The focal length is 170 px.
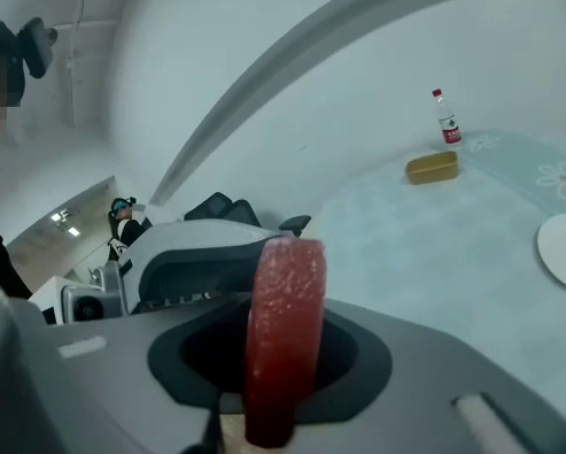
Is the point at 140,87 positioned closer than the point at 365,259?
No

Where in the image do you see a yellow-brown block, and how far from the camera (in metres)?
(433,166), 0.447 metres

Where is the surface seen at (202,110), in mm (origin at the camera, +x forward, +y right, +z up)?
(919, -523, 751)

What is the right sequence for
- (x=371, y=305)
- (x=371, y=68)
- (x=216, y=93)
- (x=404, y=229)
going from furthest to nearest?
(x=216, y=93), (x=371, y=68), (x=404, y=229), (x=371, y=305)

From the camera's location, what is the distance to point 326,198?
3.673 ft

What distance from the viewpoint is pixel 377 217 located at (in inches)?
18.64

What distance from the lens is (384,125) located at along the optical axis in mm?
728

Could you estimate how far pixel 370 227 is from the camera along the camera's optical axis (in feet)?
1.514

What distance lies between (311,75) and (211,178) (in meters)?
1.167

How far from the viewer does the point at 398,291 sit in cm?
27.0

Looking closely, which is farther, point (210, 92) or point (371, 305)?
point (210, 92)

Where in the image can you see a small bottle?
(446,120)

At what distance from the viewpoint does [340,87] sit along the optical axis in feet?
2.313

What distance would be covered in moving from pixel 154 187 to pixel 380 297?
92.79 inches

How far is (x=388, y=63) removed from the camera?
1.748 ft

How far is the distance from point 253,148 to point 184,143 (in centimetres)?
57.9

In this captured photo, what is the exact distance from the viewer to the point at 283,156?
1.077 meters

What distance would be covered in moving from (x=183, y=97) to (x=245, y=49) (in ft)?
1.951

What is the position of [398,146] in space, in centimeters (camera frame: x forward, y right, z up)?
(75.0, 60.6, 40.2)
